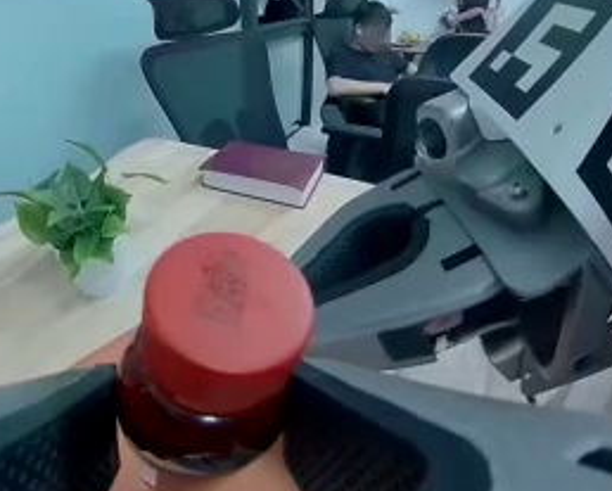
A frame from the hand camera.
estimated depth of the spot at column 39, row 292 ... 430 millimeters.
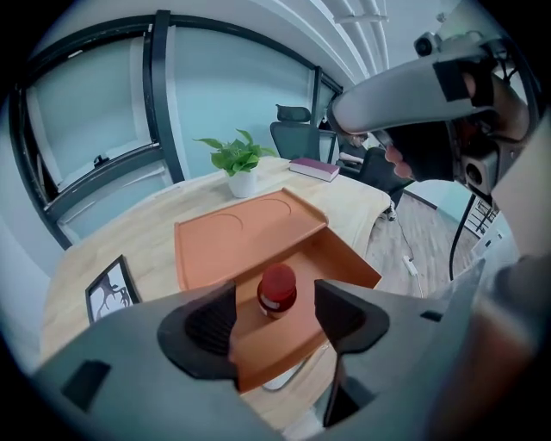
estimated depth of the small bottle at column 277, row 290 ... 99 millimeters.
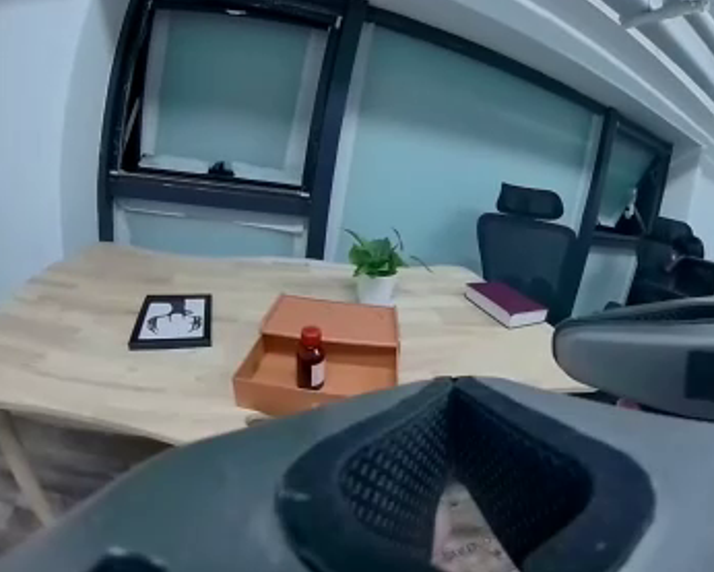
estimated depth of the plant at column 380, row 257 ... 791 millimeters.
